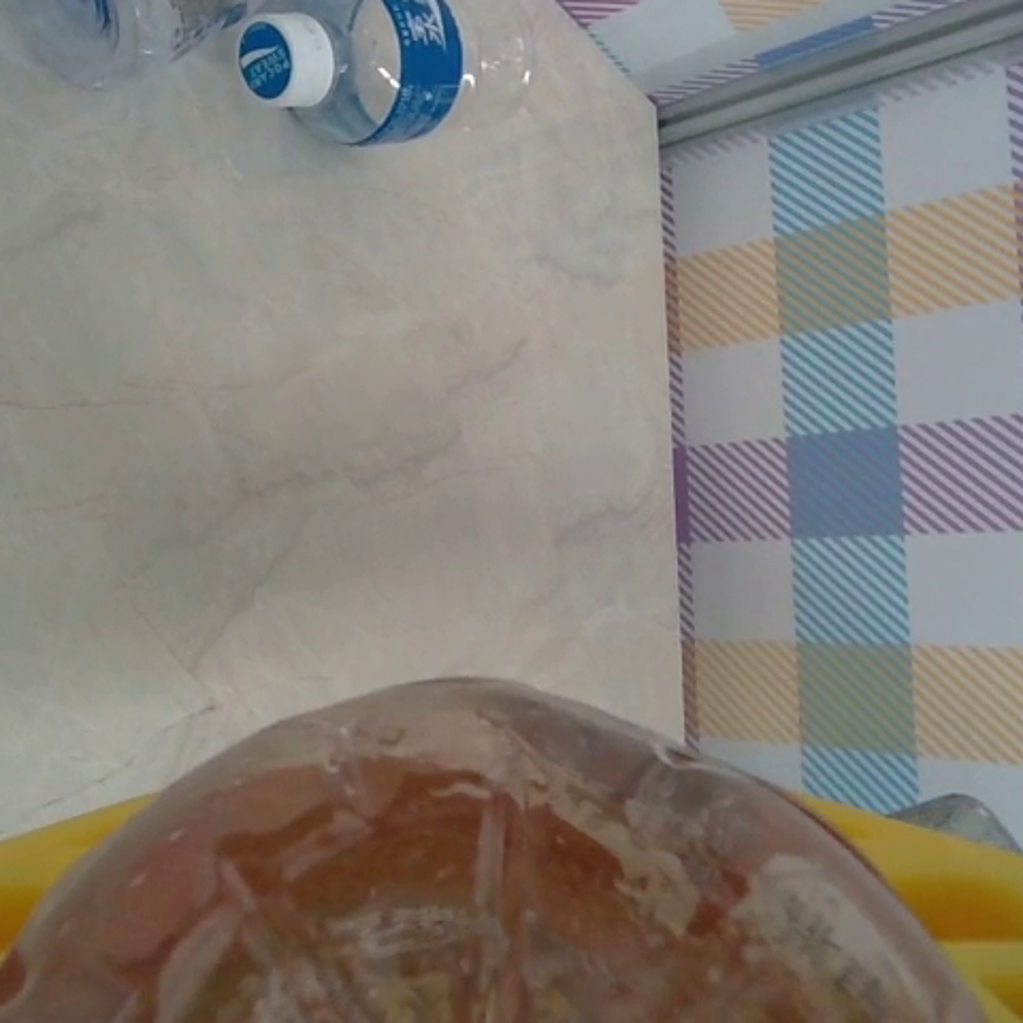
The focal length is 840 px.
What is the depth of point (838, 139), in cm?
69.8
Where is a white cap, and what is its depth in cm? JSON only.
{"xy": [286, 58], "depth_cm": 29.2}
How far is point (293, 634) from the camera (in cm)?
33.7
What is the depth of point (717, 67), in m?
0.687
